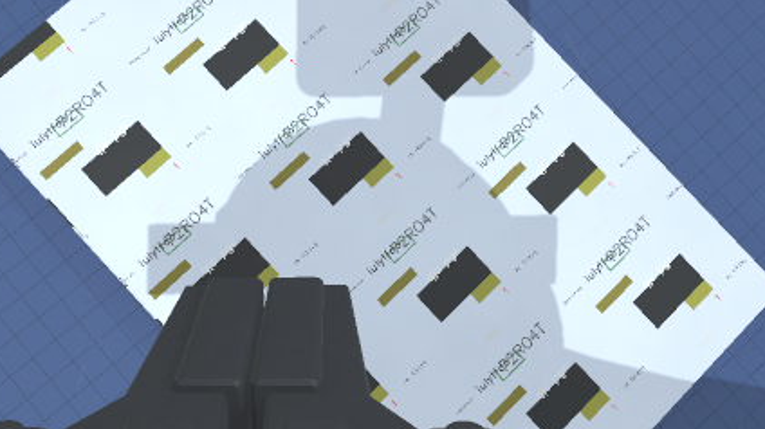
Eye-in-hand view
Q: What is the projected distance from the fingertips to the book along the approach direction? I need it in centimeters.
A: 14.8 centimetres
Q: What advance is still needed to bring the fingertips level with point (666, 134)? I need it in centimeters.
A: 17.3 centimetres
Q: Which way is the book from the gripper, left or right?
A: Right
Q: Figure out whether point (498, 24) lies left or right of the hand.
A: Right
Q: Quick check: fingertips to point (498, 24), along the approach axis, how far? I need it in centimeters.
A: 17.5 centimetres
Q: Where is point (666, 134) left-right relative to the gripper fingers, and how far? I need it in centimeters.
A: 13.8 centimetres to the right
